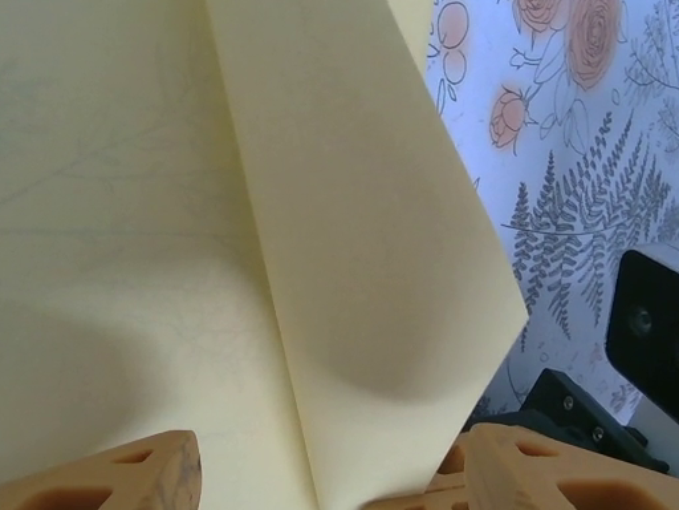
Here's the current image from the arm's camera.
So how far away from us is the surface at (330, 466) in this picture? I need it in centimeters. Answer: I'd say 12.7 centimeters.
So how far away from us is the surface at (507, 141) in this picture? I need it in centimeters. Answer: I'd say 16.4 centimeters.
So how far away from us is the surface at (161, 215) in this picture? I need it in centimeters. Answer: I'd say 9.4 centimeters.
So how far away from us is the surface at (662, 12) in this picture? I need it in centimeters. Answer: I'd say 21.8 centimeters.
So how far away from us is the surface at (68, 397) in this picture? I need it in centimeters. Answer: I'd say 9.0 centimeters.
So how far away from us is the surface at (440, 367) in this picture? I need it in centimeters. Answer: I'd say 11.1 centimeters.
